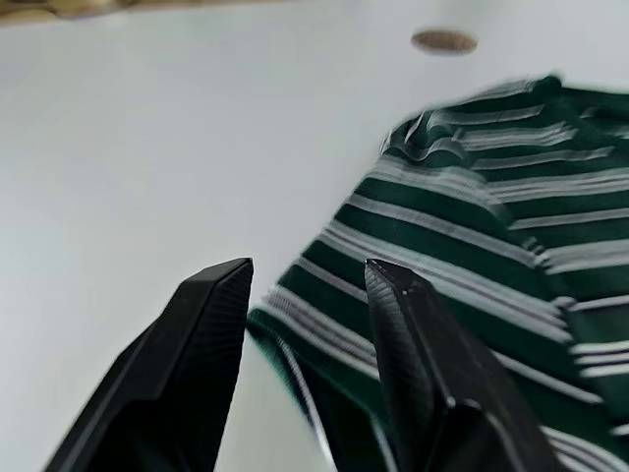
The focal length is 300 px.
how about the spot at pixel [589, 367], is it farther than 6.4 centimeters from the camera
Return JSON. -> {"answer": true}
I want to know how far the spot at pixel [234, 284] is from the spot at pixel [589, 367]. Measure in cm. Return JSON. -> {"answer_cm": 12.1}
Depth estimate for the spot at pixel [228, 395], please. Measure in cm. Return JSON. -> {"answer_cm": 7.9}
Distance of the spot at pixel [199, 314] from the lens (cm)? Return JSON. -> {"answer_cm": 6.2}
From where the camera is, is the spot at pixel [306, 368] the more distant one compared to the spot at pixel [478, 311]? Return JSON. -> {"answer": false}
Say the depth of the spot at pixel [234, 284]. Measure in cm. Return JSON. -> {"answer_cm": 8.6}
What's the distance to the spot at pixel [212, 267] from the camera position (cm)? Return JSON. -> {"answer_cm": 9.2}
